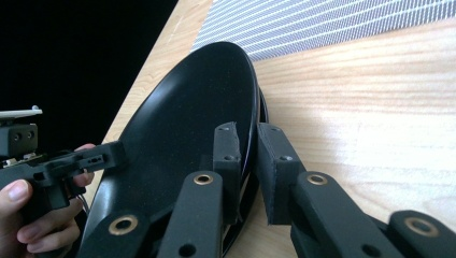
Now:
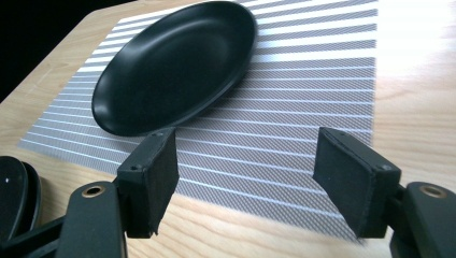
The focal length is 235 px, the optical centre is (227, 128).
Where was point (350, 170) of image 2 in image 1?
on the gripper
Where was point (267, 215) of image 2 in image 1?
out of view
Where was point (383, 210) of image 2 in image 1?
on the gripper
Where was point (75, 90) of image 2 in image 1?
[221, 13]
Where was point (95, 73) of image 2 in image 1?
out of view
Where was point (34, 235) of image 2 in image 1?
on the gripper
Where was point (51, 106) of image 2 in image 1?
[199, 37]
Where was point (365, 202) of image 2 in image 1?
on the gripper
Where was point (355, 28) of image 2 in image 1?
out of view
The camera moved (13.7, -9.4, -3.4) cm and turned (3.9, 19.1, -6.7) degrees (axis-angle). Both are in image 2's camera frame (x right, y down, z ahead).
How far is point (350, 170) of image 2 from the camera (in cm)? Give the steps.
Match in image 1: it moves with the camera, so can't triangulate
Estimated depth: about 7.8 cm
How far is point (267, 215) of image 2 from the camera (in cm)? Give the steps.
Match in image 1: out of view, so can't triangulate
Estimated depth: about 15.9 cm
